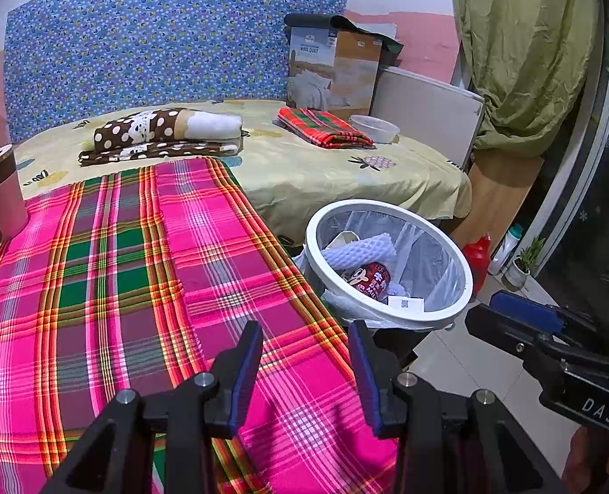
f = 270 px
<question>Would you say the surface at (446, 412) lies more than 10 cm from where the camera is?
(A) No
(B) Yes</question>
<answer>A</answer>
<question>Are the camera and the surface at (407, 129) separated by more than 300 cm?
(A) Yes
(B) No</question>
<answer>B</answer>
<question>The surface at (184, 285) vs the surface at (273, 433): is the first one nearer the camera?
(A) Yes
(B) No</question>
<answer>B</answer>
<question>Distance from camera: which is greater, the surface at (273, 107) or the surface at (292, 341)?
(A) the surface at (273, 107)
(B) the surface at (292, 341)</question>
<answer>A</answer>
